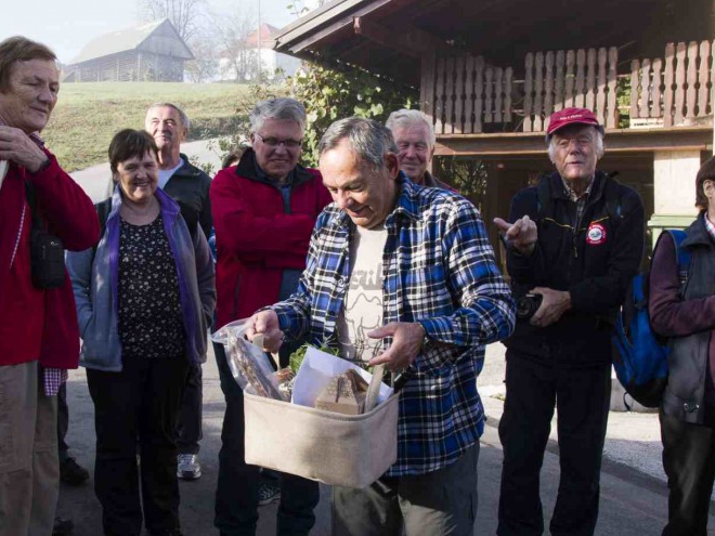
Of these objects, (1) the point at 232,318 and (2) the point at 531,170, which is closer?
(1) the point at 232,318

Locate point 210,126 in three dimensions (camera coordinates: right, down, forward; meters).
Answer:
(-6.37, -6.15, 39.36)

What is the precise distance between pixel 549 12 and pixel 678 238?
30.4ft

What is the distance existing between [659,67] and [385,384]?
9220mm

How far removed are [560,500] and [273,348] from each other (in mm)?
2023

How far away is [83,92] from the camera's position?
52.5 m

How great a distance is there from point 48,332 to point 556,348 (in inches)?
87.1

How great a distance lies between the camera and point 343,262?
296 centimetres

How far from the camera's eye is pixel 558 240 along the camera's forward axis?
418 cm

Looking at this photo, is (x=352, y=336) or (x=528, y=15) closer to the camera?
(x=352, y=336)

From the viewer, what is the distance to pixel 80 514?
4.81 meters

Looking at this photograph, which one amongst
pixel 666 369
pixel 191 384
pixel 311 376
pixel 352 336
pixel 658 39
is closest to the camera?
pixel 311 376

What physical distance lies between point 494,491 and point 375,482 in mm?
2770

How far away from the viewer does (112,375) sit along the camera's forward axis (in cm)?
420

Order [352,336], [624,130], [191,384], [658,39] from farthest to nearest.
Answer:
[658,39] → [624,130] → [191,384] → [352,336]

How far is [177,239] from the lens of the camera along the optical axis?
4.36m

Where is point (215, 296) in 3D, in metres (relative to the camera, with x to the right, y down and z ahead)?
(-0.77, 0.15, 4.88)

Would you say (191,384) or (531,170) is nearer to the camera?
(191,384)

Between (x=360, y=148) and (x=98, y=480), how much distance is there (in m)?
2.41

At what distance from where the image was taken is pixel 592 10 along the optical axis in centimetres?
1276

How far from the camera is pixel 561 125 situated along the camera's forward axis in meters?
4.13

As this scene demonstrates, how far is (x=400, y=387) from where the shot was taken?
2808 mm

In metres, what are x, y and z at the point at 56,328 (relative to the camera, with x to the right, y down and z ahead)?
(-1.05, 0.21, 3.13)
